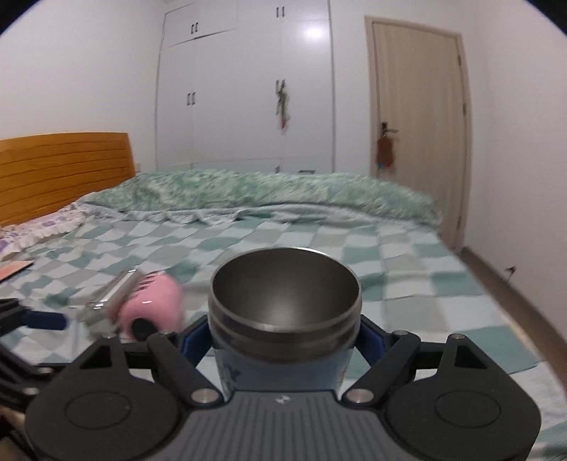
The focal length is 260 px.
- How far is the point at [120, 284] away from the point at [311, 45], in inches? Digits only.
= 89.7
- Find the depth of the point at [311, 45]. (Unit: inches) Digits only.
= 66.3
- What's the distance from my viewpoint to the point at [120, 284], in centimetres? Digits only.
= 38.1
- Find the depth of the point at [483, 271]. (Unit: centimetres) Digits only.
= 161.3
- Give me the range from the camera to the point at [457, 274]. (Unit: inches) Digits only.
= 18.2
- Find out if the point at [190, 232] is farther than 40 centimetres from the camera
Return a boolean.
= true
